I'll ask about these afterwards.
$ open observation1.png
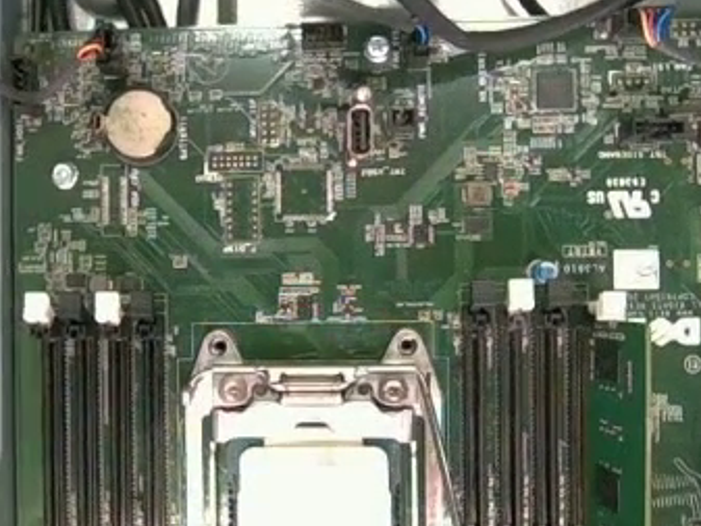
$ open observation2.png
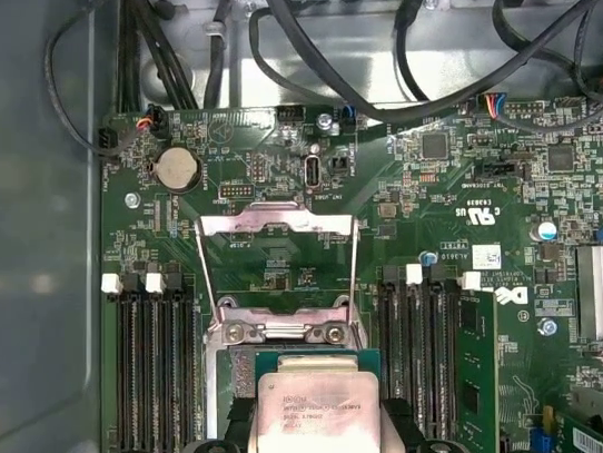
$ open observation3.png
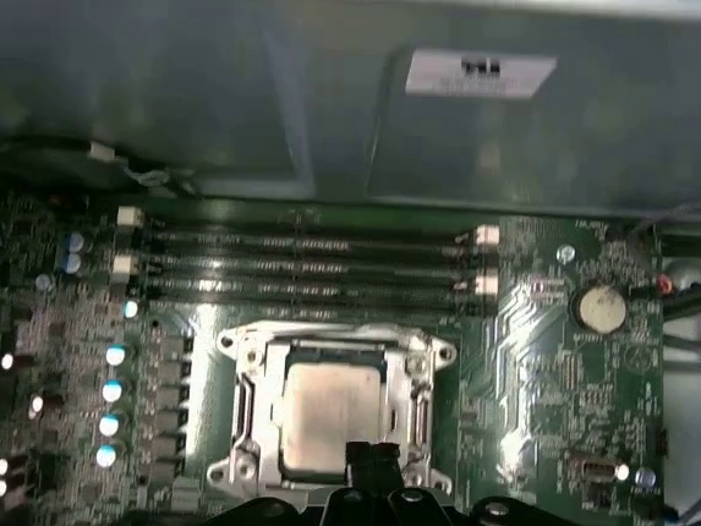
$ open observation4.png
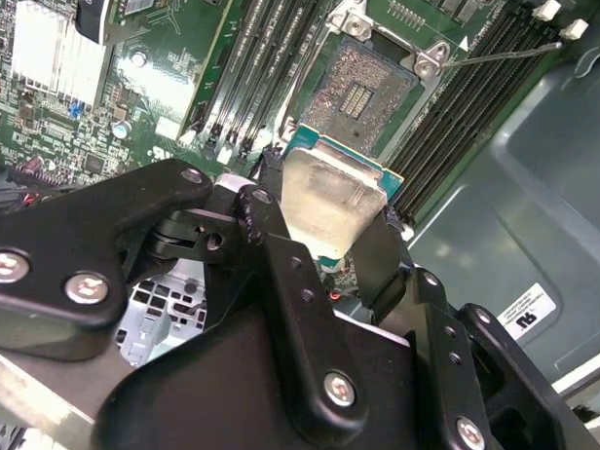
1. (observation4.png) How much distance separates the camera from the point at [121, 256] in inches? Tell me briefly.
It's 3.2 inches away.
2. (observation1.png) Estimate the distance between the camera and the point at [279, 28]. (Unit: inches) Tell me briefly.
Roughly 9.7 inches.
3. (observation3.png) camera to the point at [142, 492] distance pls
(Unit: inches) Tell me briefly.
Around 7.8 inches.
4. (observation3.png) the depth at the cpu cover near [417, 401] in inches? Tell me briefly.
That's 7.9 inches.
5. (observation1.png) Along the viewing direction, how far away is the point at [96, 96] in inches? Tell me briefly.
I'd estimate 9.6 inches.
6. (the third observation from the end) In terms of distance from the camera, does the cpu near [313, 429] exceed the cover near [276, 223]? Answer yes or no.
no
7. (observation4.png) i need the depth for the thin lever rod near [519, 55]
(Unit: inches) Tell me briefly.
8.3 inches, roughly.
